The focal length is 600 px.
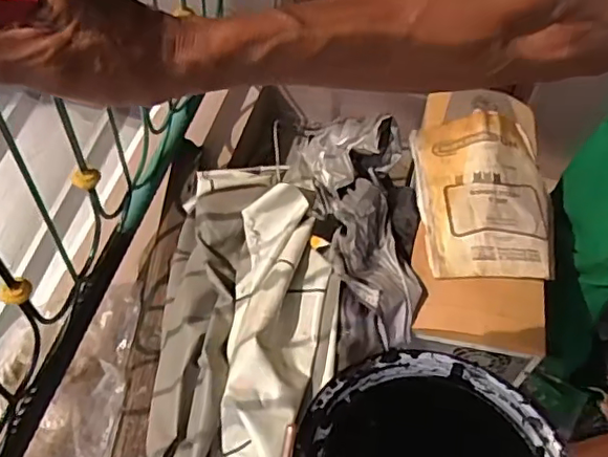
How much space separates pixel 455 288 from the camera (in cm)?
81.7

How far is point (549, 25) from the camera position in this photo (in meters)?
0.340

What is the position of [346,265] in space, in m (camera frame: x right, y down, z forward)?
(0.060, 0.053, 0.851)

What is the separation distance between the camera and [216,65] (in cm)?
29.6

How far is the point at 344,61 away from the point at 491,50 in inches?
3.27

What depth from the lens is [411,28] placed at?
0.322m

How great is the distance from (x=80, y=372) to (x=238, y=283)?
1.086ft

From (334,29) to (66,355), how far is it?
859mm

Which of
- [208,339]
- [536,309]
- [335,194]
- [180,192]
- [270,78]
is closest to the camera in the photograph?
[270,78]

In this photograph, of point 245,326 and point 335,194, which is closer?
point 245,326

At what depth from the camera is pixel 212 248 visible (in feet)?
3.388

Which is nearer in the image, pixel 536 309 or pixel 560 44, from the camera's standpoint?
pixel 560 44

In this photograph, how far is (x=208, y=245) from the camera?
3.388ft

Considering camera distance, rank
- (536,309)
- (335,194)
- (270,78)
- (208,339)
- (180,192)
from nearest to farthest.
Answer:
(270,78) < (536,309) < (208,339) < (335,194) < (180,192)

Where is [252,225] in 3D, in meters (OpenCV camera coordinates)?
(-0.085, -0.004, 0.986)

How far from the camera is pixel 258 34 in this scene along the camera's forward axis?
0.301 m

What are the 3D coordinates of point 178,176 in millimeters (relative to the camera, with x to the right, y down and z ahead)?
(-256, -106, 1230)

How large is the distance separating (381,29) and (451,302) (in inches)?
21.64

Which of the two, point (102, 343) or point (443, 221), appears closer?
point (443, 221)

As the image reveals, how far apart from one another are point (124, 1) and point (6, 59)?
6.3 centimetres

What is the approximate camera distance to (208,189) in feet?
3.457

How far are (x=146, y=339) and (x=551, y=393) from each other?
73.8 centimetres

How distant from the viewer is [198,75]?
0.297 metres
